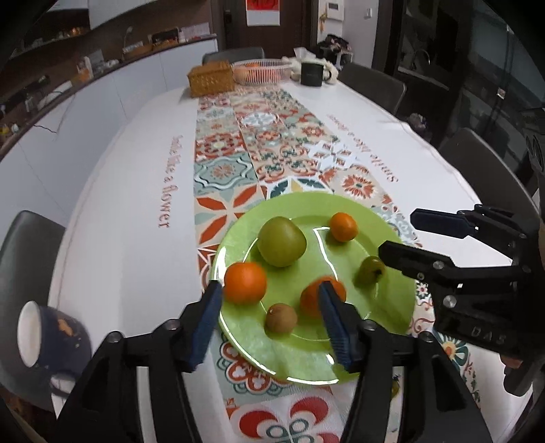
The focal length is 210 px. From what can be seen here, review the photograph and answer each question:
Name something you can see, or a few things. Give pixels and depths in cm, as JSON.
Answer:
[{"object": "white basket", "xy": [261, 70], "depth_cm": 59.5}, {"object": "wicker box", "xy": [211, 80], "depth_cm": 55.8}, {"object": "small green fruit", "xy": [370, 271], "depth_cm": 19.6}, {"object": "green plate", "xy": [307, 201], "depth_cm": 25.7}, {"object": "black mug", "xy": [312, 75], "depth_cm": 59.8}, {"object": "kiwi", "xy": [281, 318], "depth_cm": 16.7}]

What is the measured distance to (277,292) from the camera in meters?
0.203

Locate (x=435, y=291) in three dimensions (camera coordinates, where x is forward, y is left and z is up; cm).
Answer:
(7.6, -8.1, -2.9)

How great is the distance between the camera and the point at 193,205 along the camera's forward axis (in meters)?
0.283

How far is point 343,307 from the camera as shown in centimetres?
9.0

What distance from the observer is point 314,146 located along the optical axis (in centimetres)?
36.8

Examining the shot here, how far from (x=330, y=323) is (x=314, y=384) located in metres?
0.096

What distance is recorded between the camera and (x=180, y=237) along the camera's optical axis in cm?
25.1

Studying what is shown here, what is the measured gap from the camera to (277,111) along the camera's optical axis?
1.551 ft

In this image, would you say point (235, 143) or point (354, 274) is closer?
point (354, 274)

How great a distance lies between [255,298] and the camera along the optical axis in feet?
0.567

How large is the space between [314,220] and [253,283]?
0.119 metres

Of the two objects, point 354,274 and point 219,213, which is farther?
point 219,213

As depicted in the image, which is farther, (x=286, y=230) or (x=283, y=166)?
(x=283, y=166)

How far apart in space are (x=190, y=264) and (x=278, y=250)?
4.30 inches

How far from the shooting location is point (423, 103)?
1484 millimetres

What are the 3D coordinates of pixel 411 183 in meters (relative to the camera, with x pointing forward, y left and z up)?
(0.312, -0.258, 0.088)

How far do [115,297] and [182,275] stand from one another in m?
0.101
